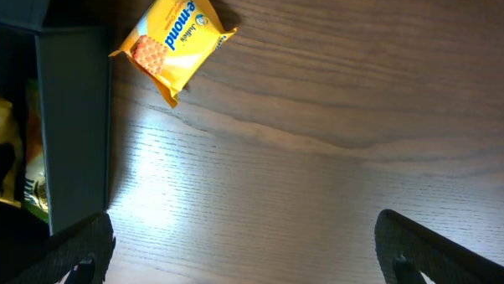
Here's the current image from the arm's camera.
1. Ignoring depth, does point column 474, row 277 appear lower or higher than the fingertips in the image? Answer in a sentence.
In the image, point column 474, row 277 appears lower than the fingertips.
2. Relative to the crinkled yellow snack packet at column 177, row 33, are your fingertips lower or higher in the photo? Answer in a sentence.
The fingertips are lower in the photo.
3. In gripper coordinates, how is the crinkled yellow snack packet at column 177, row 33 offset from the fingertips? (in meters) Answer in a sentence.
Measured from the fingertips in the gripper frame, the crinkled yellow snack packet at column 177, row 33 lies 0.043 m left, 0.055 m up and 0.123 m forward.
